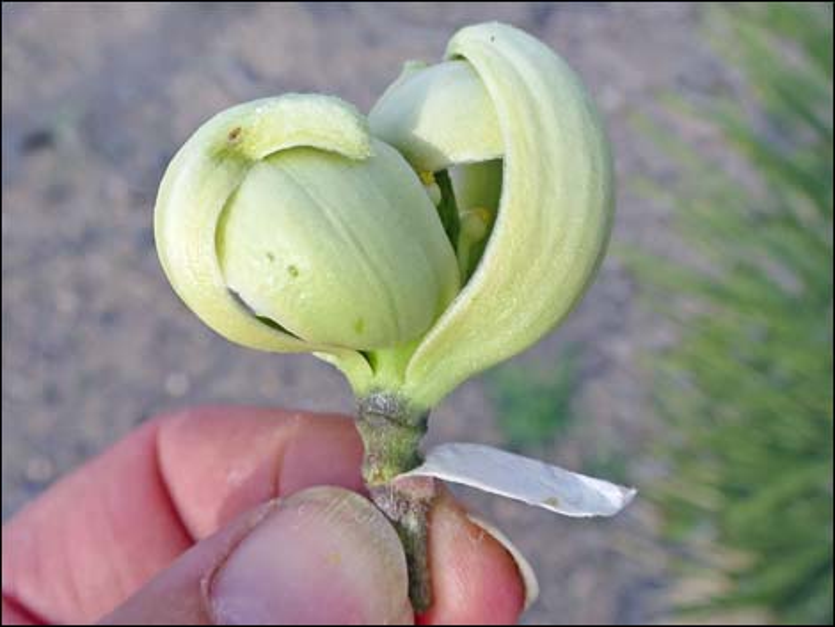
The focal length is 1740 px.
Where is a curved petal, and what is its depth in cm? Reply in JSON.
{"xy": [528, 212], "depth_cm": 13.3}
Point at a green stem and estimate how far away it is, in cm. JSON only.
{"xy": [398, 496], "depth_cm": 14.9}
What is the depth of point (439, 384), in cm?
14.4
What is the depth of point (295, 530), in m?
0.158
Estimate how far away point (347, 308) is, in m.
0.133
